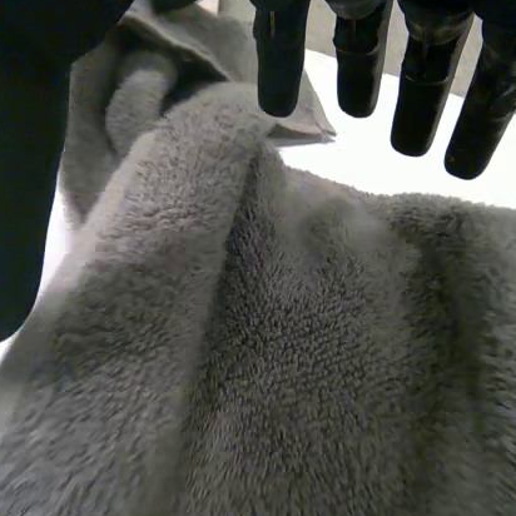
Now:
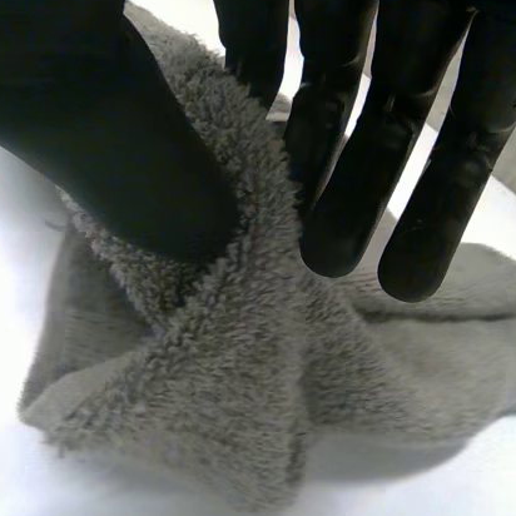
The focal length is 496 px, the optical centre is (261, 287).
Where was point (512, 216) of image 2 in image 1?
out of view
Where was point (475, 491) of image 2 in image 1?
out of view
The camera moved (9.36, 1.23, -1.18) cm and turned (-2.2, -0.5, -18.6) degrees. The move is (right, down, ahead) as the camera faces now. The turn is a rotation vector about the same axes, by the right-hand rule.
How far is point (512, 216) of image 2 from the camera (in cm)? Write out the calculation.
In image 1: out of view, so can't triangulate
Depth ≈ 56.5 cm
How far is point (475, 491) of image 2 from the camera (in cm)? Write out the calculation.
In image 1: out of view, so can't triangulate
Depth ≈ 23.0 cm
